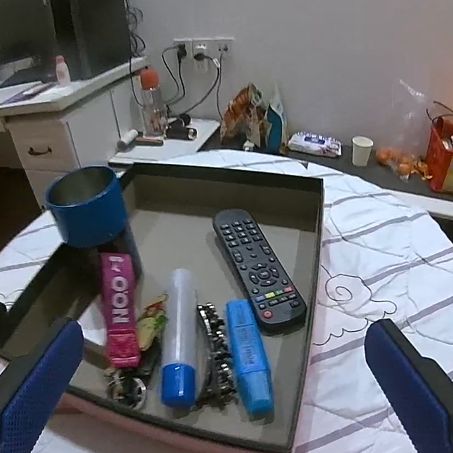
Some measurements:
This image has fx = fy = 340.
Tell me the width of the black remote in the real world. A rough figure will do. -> 4 centimetres
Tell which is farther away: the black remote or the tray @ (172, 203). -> the tray
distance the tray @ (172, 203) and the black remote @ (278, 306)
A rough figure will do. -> 20 centimetres
